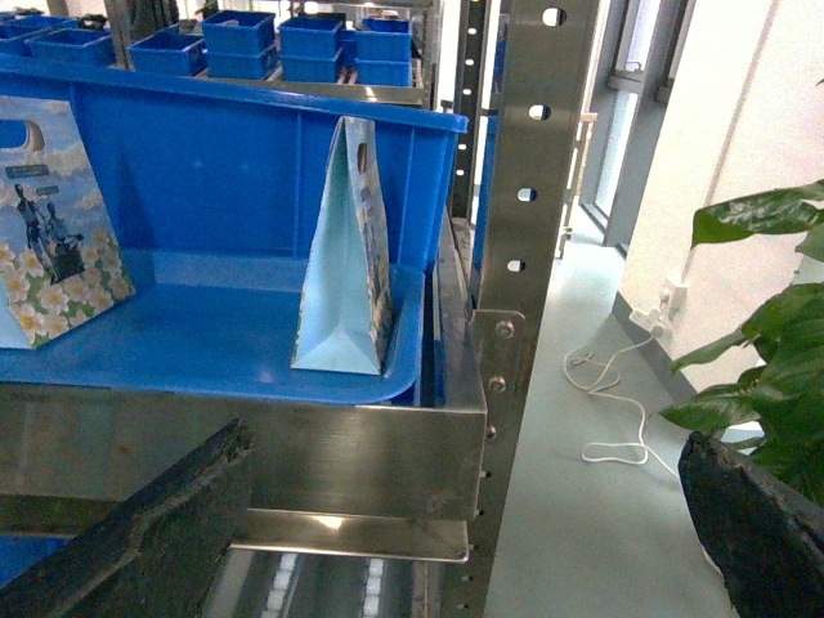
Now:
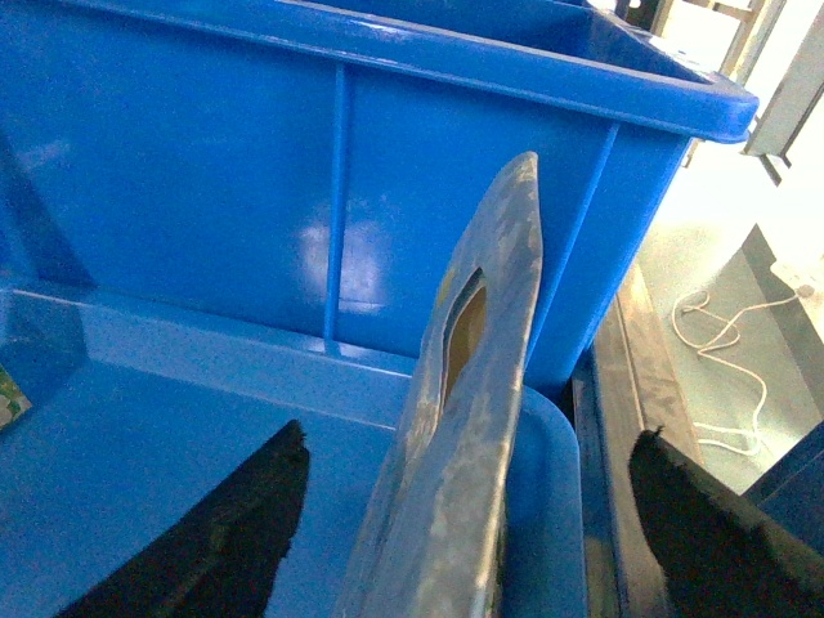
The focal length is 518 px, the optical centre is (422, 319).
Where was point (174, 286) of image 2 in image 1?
[208, 238]
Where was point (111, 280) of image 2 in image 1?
[170, 239]
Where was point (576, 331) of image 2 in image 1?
[420, 237]
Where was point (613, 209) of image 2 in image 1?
[421, 168]
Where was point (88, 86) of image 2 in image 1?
[179, 131]
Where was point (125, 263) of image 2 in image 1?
[181, 227]
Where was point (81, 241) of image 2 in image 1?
[157, 216]
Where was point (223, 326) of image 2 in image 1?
[236, 256]
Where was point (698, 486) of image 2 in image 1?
on the gripper
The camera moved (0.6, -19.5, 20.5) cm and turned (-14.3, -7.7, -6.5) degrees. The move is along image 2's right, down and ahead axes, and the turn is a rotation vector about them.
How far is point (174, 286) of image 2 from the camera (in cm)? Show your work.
Same point in image 1: (208, 238)
Lens distortion: small
With the camera's turn undone = (208, 238) rotated by (14.3, 7.7, 6.5) degrees = (291, 83)
Shift in y = 83 − 286 = -203 px
Pixels from centre = 83 − 319 = -236 px
Depth = (focal length × move down − pixels from centre × move ahead) / shift = (518 × (-19.5) − (-236) × 20.5) / (-203) = (-10101 − (-4838)) / (-203) = -5263 / (-203) = 25.9 cm
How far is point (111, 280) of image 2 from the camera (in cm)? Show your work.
Same point in image 1: (170, 239)
Lens distortion: small
With the camera's turn undone = (170, 239) rotated by (14.3, 7.7, 6.5) degrees = (254, 81)
Shift in y = 81 − 280 = -199 px
Pixels from centre = 81 − 319 = -238 px
Depth = (focal length × move down − pixels from centre × move ahead) / shift = (518 × (-19.5) − (-238) × 20.5) / (-199) = (-10101 − (-4879)) / (-199) = -5222 / (-199) = 26.2 cm
